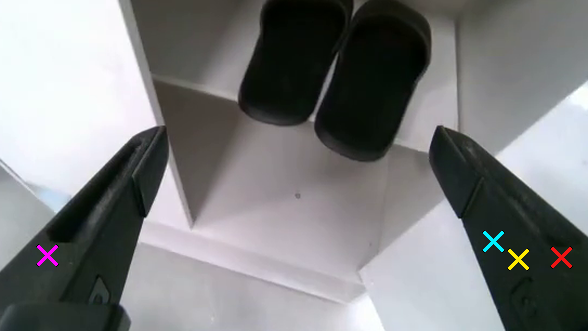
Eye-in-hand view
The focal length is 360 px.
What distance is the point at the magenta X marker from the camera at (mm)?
70 millimeters.

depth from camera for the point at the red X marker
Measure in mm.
78 millimeters.

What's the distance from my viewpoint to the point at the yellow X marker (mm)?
89 millimeters.

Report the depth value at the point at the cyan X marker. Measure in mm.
98 millimeters.

